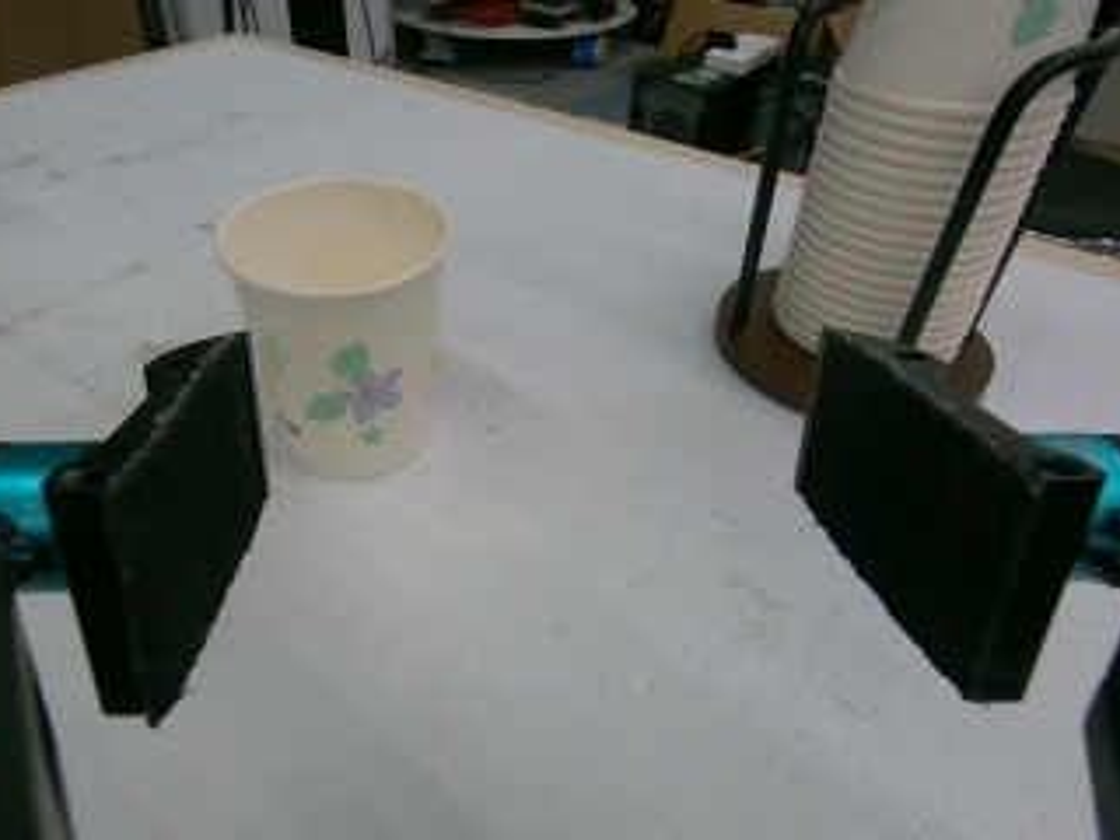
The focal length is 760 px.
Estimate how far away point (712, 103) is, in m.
1.566
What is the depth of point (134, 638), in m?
0.071
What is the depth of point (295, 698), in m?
0.199
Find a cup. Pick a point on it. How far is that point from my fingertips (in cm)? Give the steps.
Where the fingertips would meet: pixel (532, 463), depth ≈ 11.2 cm
Cup: pixel (337, 323), depth ≈ 21.2 cm
Ahead = object depth − fingertip depth = 21.2 − 11.2 = 10.0 cm
Right of the fingertips ≈ -4.6 cm
Down from the fingertips ≈ -3.3 cm
Total distance = √(ahead² + right² + down²) = √(10.0² + (-4.6)² + (-3.3)²) = 11.5 cm
